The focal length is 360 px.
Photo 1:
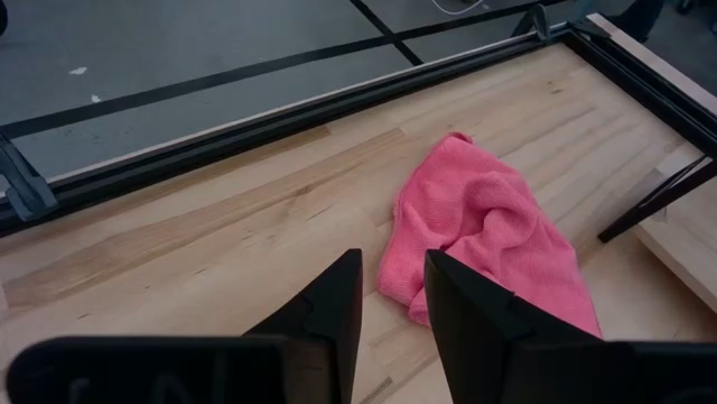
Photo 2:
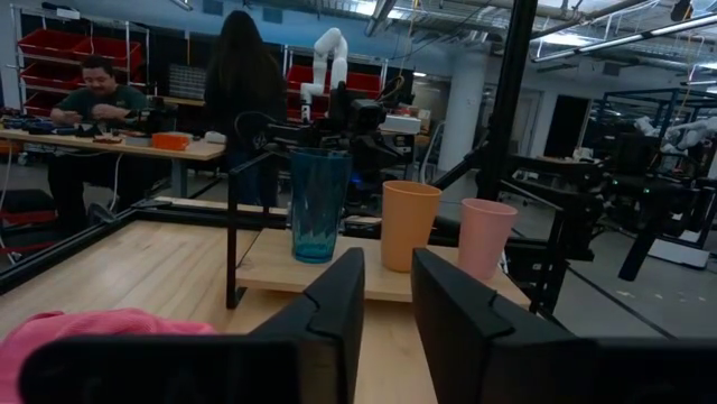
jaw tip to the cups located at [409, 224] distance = 0.39 m
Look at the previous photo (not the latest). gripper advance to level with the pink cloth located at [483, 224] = 0.22 m
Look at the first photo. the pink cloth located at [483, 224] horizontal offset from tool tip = 0.11 m right
